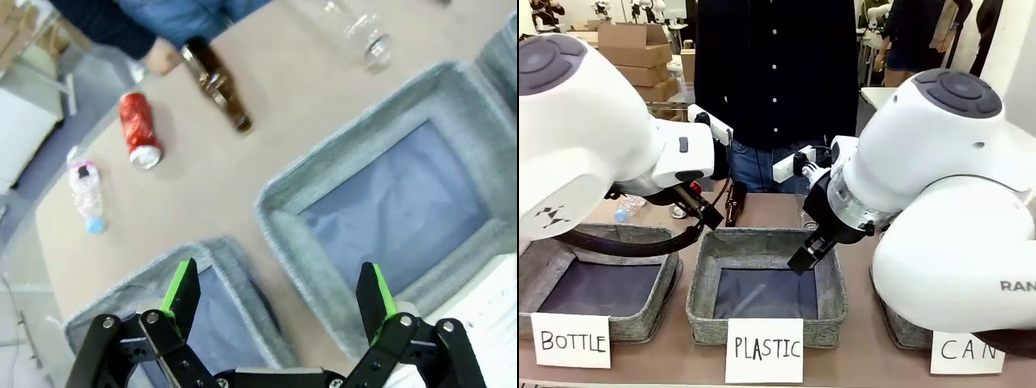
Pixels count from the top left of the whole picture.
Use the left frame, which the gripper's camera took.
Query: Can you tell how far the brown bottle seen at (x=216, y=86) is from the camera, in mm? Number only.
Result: 404
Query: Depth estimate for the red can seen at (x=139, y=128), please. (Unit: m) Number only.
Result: 0.435
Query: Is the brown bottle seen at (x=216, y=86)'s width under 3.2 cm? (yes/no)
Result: No.
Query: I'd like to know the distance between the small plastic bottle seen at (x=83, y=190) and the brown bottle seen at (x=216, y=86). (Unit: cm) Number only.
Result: 29.1
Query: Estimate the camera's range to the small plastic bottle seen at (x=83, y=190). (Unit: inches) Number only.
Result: 17.7
